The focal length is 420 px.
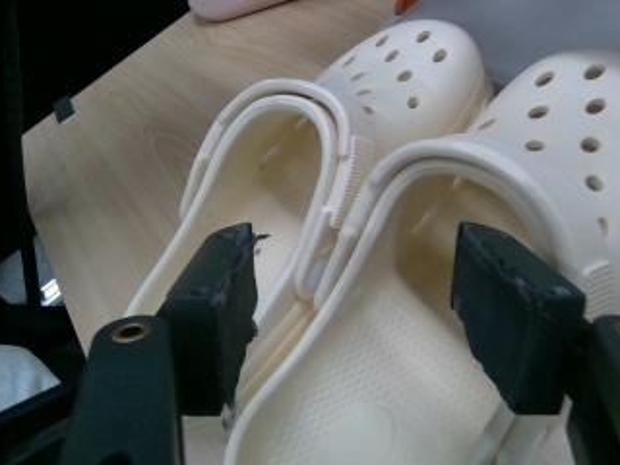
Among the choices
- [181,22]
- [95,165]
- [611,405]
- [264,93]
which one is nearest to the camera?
[611,405]

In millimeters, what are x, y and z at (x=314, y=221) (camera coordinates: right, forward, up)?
(2, 167, 4)

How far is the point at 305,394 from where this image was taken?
6.65 inches

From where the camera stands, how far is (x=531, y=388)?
0.242 ft

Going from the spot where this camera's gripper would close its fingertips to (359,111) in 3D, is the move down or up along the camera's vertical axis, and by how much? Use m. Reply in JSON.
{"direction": "up", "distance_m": 0.057}

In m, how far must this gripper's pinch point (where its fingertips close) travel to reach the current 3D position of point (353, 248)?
0.046

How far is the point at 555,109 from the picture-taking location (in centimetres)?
17.0

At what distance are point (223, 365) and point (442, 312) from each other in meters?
0.136

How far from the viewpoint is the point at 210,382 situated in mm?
75

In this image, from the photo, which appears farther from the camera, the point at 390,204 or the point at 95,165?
the point at 95,165

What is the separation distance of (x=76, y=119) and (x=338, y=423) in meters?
0.421

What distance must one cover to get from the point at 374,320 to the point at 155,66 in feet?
1.277

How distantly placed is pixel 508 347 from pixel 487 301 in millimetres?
10

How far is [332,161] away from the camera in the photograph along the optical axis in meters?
0.165

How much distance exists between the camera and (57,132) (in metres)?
0.439

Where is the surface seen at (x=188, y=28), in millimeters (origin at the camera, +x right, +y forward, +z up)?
(-135, 472, 228)

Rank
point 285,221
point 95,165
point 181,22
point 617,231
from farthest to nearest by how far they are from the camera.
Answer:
point 181,22 → point 95,165 → point 285,221 → point 617,231

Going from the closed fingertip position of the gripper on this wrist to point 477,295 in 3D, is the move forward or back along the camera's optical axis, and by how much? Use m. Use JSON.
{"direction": "back", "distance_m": 0.023}

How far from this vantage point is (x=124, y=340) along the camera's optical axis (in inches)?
2.67

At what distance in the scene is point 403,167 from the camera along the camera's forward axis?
140 mm

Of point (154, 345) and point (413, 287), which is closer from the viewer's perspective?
point (154, 345)

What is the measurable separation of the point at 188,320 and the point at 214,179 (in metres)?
0.149

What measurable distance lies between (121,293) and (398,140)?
209 millimetres

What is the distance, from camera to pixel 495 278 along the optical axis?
82 mm

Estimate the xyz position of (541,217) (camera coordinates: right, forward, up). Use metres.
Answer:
(0.060, 0.108, 0.004)

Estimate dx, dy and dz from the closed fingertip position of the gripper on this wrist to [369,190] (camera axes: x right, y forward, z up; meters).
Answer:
(0.009, 0.036, 0.021)

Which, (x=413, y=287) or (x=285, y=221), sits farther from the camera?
(x=285, y=221)
